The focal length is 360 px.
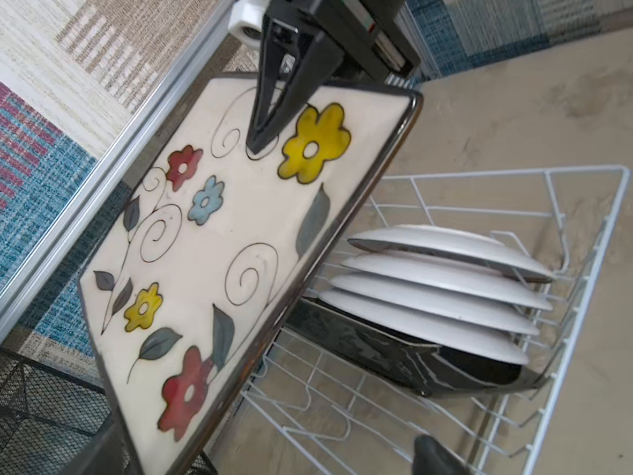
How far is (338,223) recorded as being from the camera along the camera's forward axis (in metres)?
0.170

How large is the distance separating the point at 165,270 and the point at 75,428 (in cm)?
39.1

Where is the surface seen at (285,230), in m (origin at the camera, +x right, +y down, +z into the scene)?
(-0.017, -0.003, 0.187)

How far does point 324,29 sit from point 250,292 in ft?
0.443

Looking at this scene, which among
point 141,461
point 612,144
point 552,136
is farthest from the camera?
point 552,136

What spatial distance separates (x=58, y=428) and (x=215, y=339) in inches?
17.37

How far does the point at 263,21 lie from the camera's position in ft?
0.758

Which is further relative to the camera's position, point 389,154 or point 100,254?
point 100,254

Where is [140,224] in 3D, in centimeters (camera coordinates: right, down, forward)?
(-14.4, -1.0, 27.6)

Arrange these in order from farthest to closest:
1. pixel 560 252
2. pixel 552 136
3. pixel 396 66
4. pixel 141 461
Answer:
1. pixel 552 136
2. pixel 560 252
3. pixel 396 66
4. pixel 141 461

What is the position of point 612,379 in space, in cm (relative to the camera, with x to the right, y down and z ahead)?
(25.9, 11.9, 35.5)

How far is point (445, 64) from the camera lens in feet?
2.619

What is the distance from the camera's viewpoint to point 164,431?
16.4 cm

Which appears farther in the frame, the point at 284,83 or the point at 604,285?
the point at 604,285

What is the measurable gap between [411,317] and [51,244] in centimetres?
39.0

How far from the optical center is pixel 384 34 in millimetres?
213

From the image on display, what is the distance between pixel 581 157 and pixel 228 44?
0.503 m

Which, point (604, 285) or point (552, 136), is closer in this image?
point (604, 285)

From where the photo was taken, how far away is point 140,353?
0.202 m

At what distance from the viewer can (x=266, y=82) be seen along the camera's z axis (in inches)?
9.18

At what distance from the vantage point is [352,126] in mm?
191

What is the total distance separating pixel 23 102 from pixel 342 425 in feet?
1.771

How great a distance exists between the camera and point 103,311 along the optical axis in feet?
0.811
